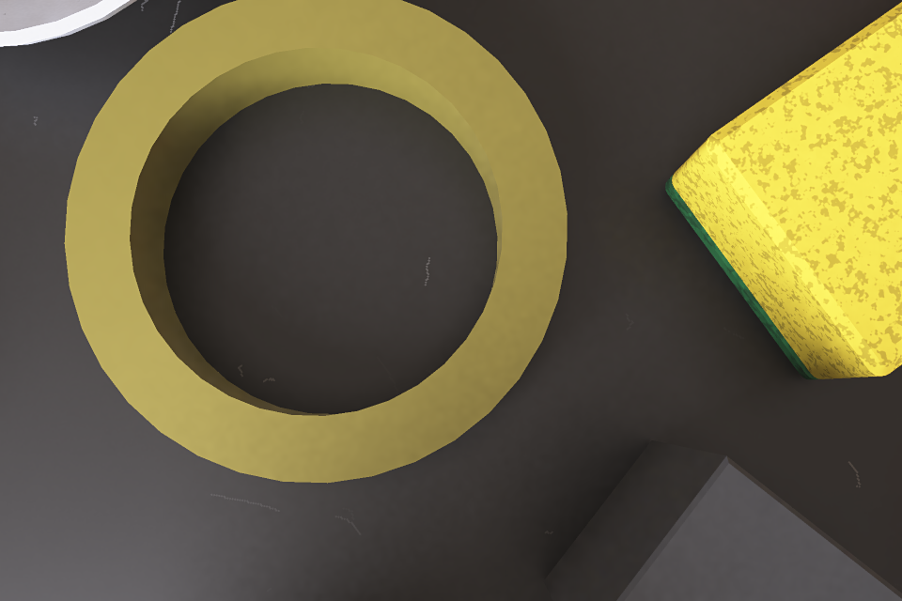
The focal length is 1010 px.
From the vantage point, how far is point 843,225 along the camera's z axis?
0.622 feet

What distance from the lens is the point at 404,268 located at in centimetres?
23.0

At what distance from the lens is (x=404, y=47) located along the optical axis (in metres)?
0.210

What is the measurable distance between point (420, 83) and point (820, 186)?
0.083 metres

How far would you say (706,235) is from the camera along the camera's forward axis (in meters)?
0.225

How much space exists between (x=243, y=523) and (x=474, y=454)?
0.053 m

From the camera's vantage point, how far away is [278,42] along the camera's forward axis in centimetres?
21.0

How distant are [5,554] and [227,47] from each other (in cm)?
12.1

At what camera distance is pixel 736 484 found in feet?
0.532

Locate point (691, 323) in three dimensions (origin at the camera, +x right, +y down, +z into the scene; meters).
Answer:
(0.054, 0.005, 0.229)

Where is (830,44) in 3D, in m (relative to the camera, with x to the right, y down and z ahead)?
(0.088, -0.059, 0.235)

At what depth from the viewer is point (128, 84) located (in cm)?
21.0

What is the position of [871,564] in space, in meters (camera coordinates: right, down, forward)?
(0.093, 0.058, 0.223)

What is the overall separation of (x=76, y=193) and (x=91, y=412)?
0.051 metres

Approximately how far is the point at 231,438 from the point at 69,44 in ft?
0.338

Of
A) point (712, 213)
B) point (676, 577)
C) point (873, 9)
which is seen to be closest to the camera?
point (676, 577)

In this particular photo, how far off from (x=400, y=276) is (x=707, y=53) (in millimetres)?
88

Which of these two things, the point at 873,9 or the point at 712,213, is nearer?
the point at 712,213

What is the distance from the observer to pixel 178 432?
0.203 metres

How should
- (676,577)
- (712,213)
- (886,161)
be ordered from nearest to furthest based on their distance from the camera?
(676,577) → (886,161) → (712,213)

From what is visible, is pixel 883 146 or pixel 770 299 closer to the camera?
pixel 883 146

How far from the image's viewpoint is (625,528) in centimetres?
19.0
